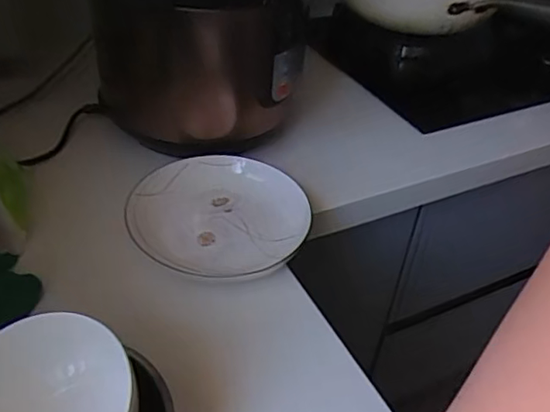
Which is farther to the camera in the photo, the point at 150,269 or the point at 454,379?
the point at 454,379

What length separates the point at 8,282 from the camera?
0.54 m

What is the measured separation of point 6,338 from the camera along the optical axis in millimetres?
390

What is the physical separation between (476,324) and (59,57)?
1073mm

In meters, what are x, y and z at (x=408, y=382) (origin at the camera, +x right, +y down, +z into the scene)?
(0.320, 0.423, 1.357)

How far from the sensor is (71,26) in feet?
2.80

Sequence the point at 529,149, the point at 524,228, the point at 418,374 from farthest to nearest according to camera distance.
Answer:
1. the point at 418,374
2. the point at 524,228
3. the point at 529,149

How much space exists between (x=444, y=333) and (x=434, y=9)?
2.511ft

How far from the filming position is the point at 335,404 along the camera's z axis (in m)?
0.53

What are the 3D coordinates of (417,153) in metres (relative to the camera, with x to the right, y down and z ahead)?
(0.206, -0.076, 0.819)

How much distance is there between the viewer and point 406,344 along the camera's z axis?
1.31 m

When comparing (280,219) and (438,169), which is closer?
(280,219)

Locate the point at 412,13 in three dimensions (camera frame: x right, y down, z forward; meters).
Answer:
(0.212, -0.297, 0.874)

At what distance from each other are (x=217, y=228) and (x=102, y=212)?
128 millimetres

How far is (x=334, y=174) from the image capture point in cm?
73.9

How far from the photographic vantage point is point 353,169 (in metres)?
0.76

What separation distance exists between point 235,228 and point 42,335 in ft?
0.95

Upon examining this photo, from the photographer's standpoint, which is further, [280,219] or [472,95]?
[472,95]

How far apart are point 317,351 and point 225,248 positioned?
0.503 feet

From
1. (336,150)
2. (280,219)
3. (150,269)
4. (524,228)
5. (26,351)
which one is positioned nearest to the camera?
(26,351)

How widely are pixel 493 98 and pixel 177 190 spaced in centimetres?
72.1

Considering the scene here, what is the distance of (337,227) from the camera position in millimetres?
737

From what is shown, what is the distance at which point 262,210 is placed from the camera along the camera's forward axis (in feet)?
2.19
